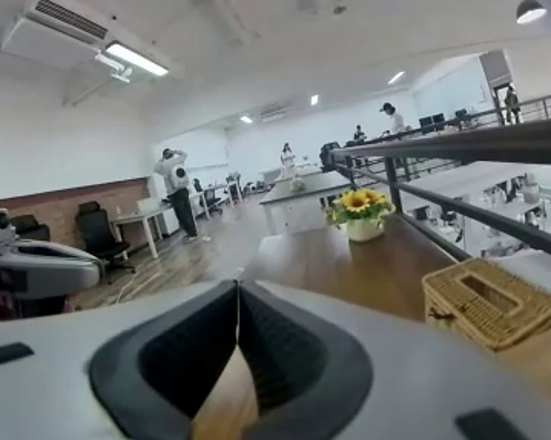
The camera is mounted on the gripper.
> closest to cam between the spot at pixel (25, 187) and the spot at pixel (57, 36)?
spot at pixel (57, 36)
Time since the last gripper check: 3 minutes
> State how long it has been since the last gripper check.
3 minutes
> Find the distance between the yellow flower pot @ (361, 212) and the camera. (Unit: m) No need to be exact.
0.7
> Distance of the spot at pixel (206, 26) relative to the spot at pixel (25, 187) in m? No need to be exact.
3.6
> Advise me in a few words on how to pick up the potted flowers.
Grip the pot gently, keeping it upright.
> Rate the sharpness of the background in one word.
Blurry
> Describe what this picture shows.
A wide-angle view from a gripper shows a bright, open office with people, desks and chairs, and a wooden surface by a railing holding potted yellow flowers and a woven box.
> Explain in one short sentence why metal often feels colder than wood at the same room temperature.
Metal conducts heat away from your skin faster than wood does.
